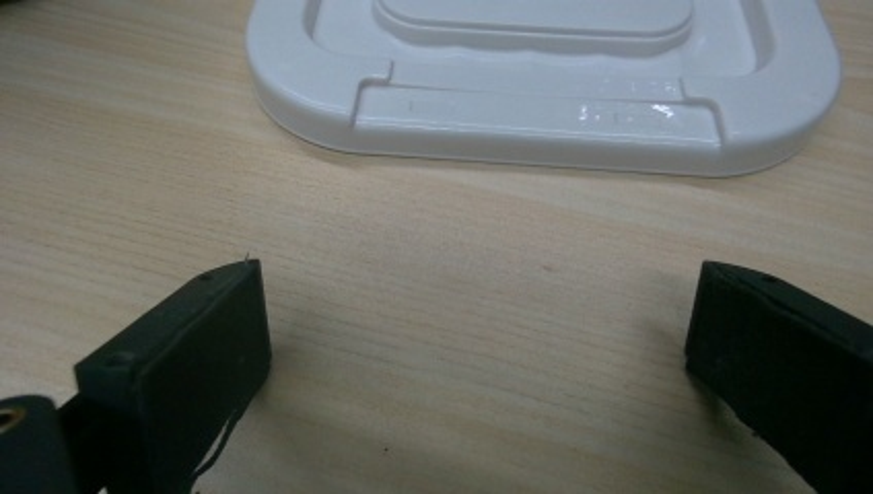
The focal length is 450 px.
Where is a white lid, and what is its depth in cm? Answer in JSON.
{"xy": [536, 83], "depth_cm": 12.5}
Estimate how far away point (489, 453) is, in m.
0.089
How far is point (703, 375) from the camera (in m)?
0.089
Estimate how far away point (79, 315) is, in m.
0.102
